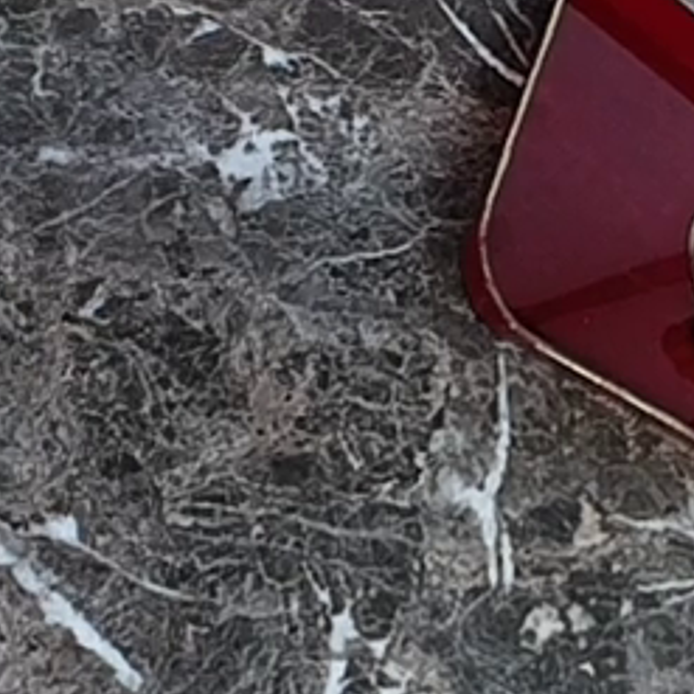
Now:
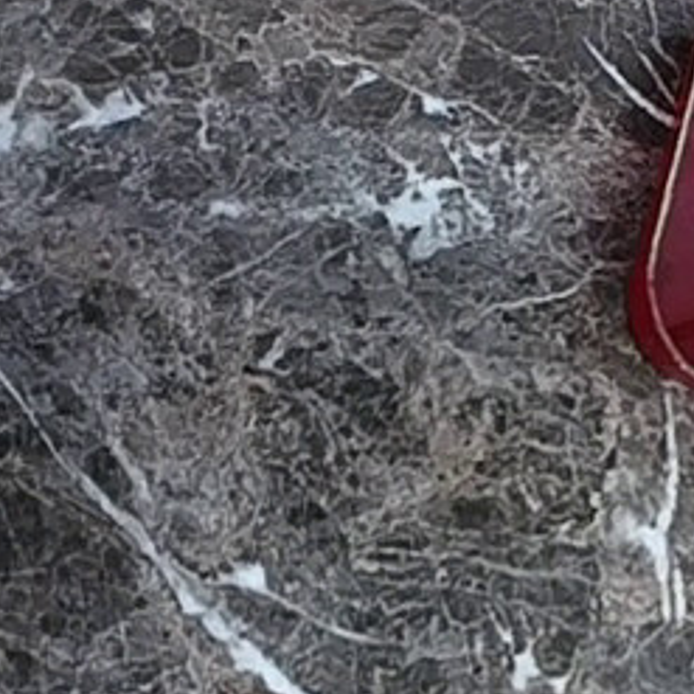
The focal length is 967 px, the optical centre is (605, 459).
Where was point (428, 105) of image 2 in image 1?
[268, 56]
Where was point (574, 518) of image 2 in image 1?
[397, 477]
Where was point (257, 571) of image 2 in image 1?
[69, 523]
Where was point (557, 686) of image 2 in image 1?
[377, 649]
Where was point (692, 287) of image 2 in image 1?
[532, 248]
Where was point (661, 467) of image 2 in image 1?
[491, 429]
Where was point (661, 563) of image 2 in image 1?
[489, 526]
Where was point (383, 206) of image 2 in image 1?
[214, 156]
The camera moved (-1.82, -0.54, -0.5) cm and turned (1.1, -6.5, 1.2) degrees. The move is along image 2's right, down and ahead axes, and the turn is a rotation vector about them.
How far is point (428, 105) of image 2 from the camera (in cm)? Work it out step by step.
Match in image 1: (268, 56)
Lens distortion: too large to triangulate
Depth ~ 26.7 cm
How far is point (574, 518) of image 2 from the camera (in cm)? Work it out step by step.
Match in image 1: (397, 477)
Lens distortion: small
Corrected for the turn = (397, 477) rotated by (-1.1, 6.5, -1.2) degrees = (510, 498)
Shift in x = 510 - 574 = -64 px
Pixels from centre = 510 - 605 = -95 px
Depth = (focal length * move right - pixels from centre * move ahead) / shift = (967 * (-1.82) - (-95) * (-0.5)) / (-64) = (-1759.94 - 47.5) / (-64) = -1807.44 / (-64) = 28.2 cm
